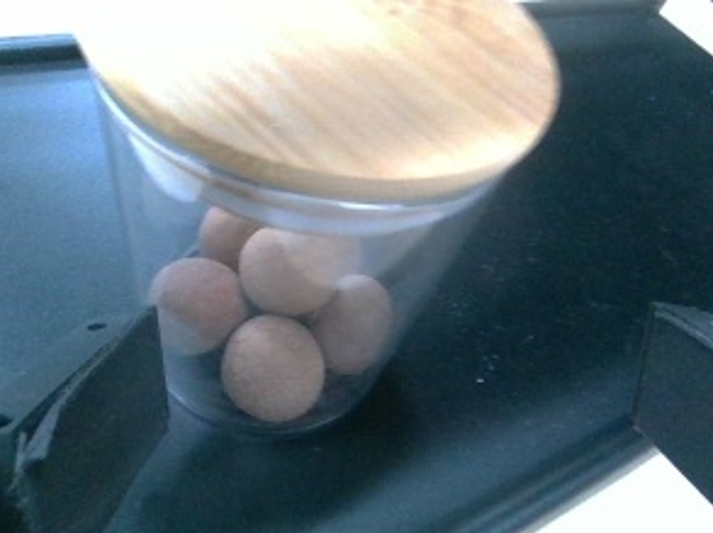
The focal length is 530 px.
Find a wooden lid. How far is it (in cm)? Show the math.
Pixel: (356, 101)
Endpoints: (120, 101), (556, 101)
Span in the image = 556 − 120 = 436 px
Physical span ≈ 5.6 cm
Distance = focal length × physical span / span in the image = 530 × 5.6 / 436 = 6.8 cm
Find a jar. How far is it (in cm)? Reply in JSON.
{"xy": [319, 122], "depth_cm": 6.0}
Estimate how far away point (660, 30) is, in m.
0.300
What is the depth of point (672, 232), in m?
0.201
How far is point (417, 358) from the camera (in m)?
0.148
